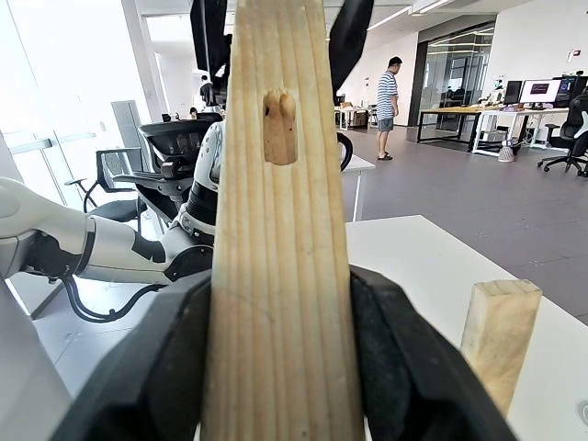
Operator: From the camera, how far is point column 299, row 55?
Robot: Depth: 104 mm.
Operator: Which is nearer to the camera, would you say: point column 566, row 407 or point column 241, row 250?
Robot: Looks like point column 241, row 250.
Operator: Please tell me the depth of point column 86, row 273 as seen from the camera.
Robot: I'd say 307 mm.
